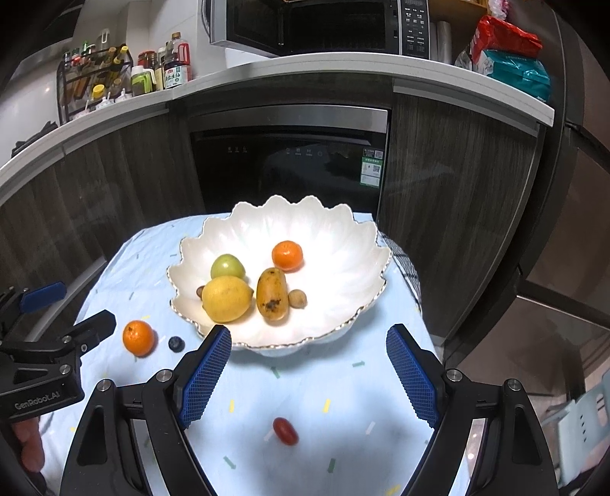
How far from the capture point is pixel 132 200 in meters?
0.528

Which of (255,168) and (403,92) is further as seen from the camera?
(255,168)

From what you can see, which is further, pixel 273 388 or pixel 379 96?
pixel 379 96

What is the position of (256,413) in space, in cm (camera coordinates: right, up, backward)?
(-5.2, -14.9, -19.6)

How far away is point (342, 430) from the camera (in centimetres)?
18.0

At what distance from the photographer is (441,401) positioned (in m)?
0.060

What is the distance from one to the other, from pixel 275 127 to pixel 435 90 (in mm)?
364

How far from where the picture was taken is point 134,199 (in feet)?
1.748

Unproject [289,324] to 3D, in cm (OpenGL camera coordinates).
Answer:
(-2.2, -7.3, -27.3)

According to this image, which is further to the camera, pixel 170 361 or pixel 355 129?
pixel 355 129

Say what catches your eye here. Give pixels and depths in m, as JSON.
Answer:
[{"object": "red grape tomato", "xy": [285, 431], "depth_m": 0.172}]

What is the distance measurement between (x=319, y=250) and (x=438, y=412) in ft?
1.057

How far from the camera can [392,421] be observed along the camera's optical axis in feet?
0.594

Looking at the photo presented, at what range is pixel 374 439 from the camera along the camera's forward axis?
169mm

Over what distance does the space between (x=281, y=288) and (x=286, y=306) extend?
21 mm

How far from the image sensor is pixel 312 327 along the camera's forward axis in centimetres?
26.3

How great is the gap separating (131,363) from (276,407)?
0.200 metres

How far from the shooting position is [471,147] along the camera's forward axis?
333mm
